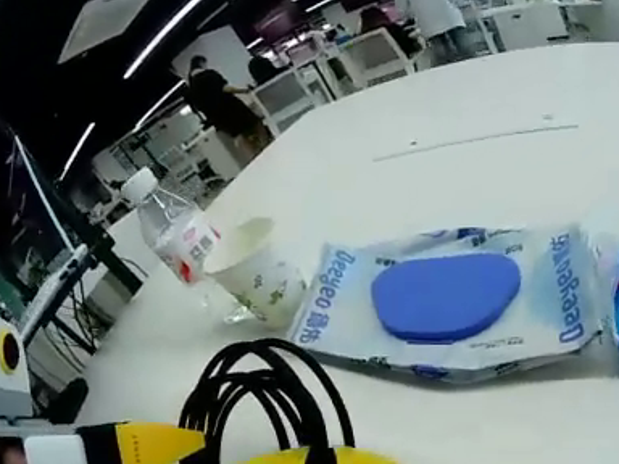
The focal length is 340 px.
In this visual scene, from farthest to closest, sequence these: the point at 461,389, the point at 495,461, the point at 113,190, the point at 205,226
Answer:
1. the point at 113,190
2. the point at 205,226
3. the point at 461,389
4. the point at 495,461

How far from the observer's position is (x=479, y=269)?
0.211m

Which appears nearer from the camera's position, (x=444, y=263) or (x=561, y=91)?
(x=444, y=263)

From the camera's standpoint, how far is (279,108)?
9.282ft

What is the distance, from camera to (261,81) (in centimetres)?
281.3

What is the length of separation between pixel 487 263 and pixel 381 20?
2769 mm

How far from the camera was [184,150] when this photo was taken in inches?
175.86

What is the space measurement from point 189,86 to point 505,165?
3639mm

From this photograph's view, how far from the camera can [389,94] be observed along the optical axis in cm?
80.1

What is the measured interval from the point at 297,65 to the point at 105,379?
11.331ft

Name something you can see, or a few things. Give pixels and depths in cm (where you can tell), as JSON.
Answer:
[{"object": "bottle", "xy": [173, 242], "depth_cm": 28.4}, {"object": "cable", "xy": [270, 398]}]

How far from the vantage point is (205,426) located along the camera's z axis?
152mm

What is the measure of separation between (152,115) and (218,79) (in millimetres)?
2366

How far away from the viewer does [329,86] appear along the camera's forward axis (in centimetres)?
355.2

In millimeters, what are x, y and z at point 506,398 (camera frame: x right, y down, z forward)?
(106, 84, 142)

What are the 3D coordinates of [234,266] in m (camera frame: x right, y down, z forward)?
(-0.055, 0.025, 0.245)

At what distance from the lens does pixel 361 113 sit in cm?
76.0

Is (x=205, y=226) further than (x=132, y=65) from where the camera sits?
No
